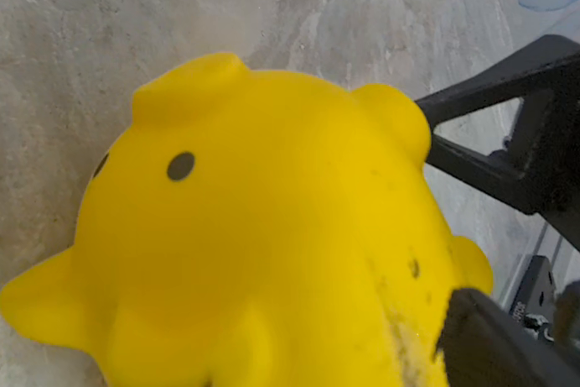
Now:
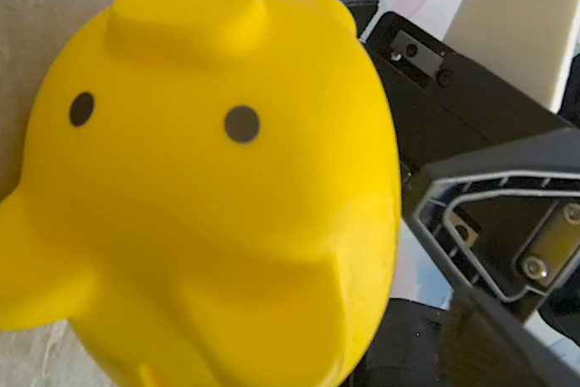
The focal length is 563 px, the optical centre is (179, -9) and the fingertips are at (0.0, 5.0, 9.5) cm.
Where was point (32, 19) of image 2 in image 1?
[94, 137]
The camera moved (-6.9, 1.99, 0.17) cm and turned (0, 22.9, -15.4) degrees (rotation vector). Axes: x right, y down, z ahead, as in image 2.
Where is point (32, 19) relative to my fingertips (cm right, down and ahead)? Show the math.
In image 1: (94, 137)
Lens distortion: small
With the camera's turn undone = (94, 137) rotated by (0, -22.9, 15.4) degrees = (-209, 96)
Parallax in x = -209 - 32 = -241 px
Pixels from centre = -209 - 179 = -388 px
Depth = (focal length * move right - pixels from centre * move ahead) / parallax = (563 * (-6.9) - (-388) * 0.17) / (-241) = (-3884.7 - (-65.96)) / (-241) = -3818.74 / (-241) = 15.8 cm
Right of the camera = (x - centre x) * depth / focal length = (32 - 179) * 15.8 / 563 = -4.1 cm
Down from the camera = (y - centre y) * depth / focal length = (19 - (-9)) * 15.8 / 563 = 0.8 cm
From the fingertips = (right, down, depth) - fingertips = (-4.1, 0.8, 15.8) - (0.0, 5.0, 9.5) = (-4.1, -4.2, 6.3) cm
Would the fingertips close on that exact spot? no
